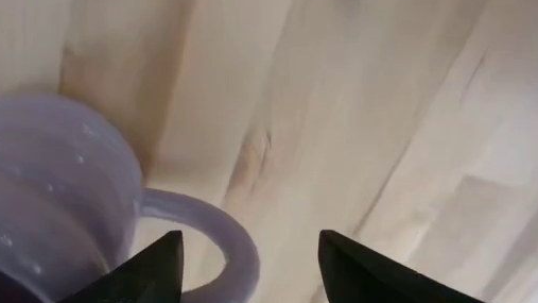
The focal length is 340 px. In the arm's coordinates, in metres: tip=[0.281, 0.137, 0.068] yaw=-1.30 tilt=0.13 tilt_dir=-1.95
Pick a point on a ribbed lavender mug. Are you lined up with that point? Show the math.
Ribbed lavender mug: pixel (18, 199)
Spot straight below the gripper: (226, 149)
Error right in the picture ≈ -0.067 m
Error up in the picture ≈ 0.019 m, after correcting for the viewing angle (in raw pixels, the point is below the landing spot)
Picture right, in the arm's axes = (cos(yaw), sin(yaw)) = (cos(-1.30), sin(-1.30)) = (0.267, -0.964)
Picture up, in the arm's axes = (-sin(yaw), cos(yaw)) = (0.964, 0.267)
Move = error right · picture right + error up · picture up = -0.067 · (0.267, -0.964) + 0.019 · (0.964, 0.267) = (0.000, 0.070) m
Goal = tip + move = (0.281, 0.137) + (0.000, 0.070) = (0.281, 0.207) m
Distance to move = √(0.000² + 0.070²) = 0.070 m
Lined up (within 0.02 m)? 0.070 ≥ 0.02, so no
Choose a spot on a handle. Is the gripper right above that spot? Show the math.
Handle: pixel (207, 218)
Spot straight below the gripper: (226, 149)
Error right in the picture ≈ -0.012 m
Error up in the picture ≈ -0.021 m
Picture right, in the arm's axes = (cos(yaw), sin(yaw)) = (cos(-1.30), sin(-1.30)) = (0.267, -0.964)
Picture up, in the arm's axes = (-sin(yaw), cos(yaw)) = (0.964, 0.267)
Move = error right · picture right + error up · picture up = -0.012 · (0.267, -0.964) + (-0.021) · (0.964, 0.267) = (-0.023, 0.006) m
Goal = tip + move = (0.281, 0.137) + (-0.023, 0.006) = (0.258, 0.143) m
Distance to move = √((-0.023)² + 0.006²) = 0.024 m
Lined up (within 0.02 m)? 0.024 ≥ 0.02, so no
